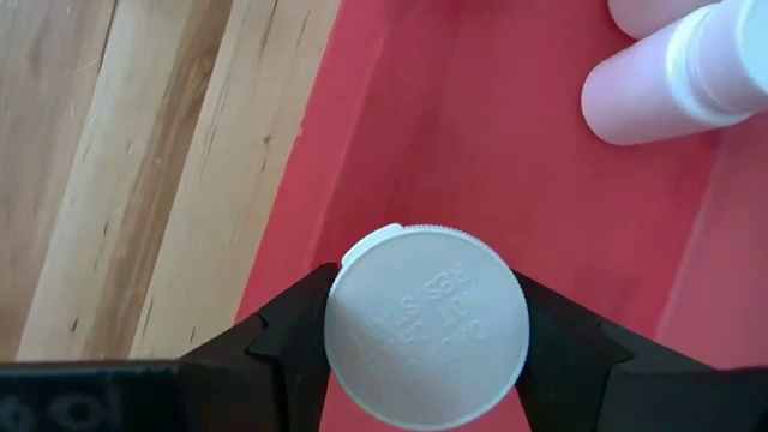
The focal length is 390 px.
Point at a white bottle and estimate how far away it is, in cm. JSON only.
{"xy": [681, 85], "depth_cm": 12.2}
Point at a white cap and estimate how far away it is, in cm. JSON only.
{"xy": [427, 311], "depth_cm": 8.3}
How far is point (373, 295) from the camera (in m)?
0.084
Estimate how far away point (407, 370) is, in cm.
8.4
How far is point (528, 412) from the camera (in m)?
0.087
